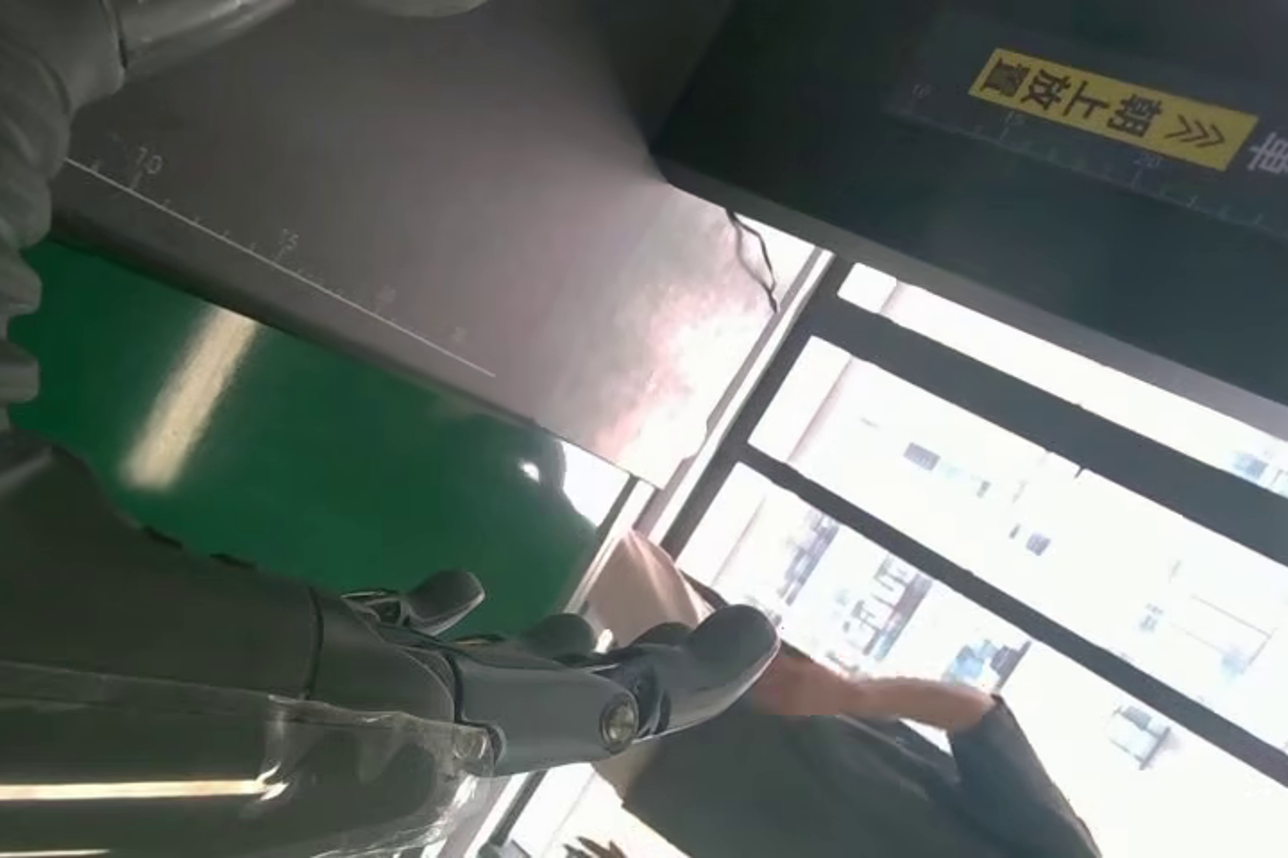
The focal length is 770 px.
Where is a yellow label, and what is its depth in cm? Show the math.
Position in the image: (1185, 129)
Opposite edges: (1105, 136), (1120, 81)
Size in the image = sqrt((1120 - 1105)**2 + (136 - 81)**2) = 57 px
True size ~ 2.0 cm
Distance from the camera = focal length * true size / size in the image = 770 * 2.0 / 57 = 27.0 cm
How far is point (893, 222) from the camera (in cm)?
30.1
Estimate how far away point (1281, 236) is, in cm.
24.3
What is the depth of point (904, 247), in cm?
29.8
